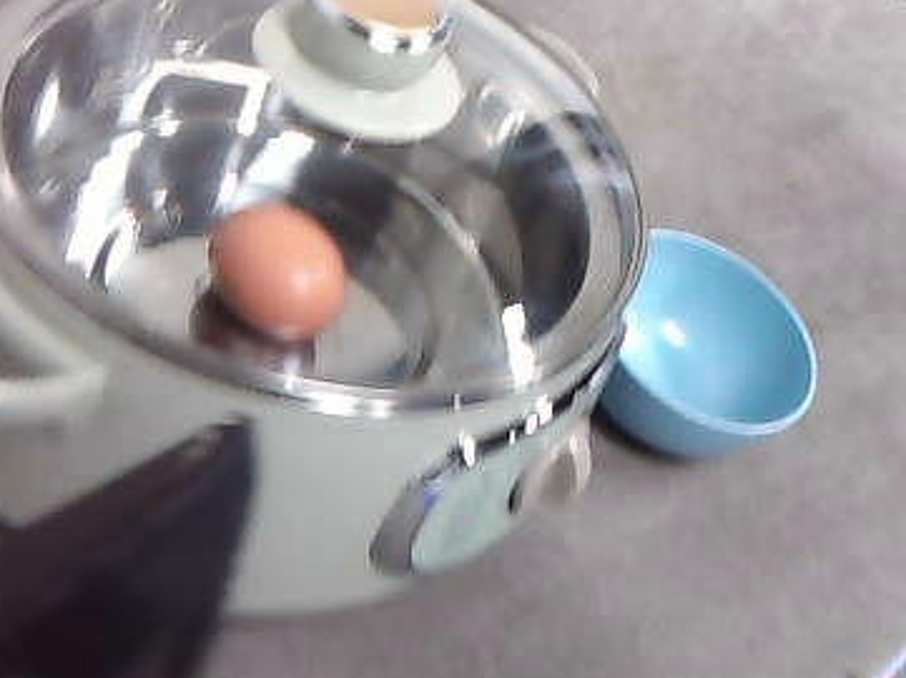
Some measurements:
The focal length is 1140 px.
Does the lid appear somewhere other than left of the photo's centre?
1) yes
2) no
2
To back away from the lid, should the gripper move toward the left or right side of the image?
1) left
2) right
2
If pixel rows were numbered from the bottom of the photo upward, which of the egg at (274, 257) or the lid would sit on a lower-numbered row?
1) the egg
2) the lid
1
If a horizontal line swept up the image from its bottom edge, which would it touch first, the egg at (274, 257) or the lid?
1) the lid
2) the egg
2
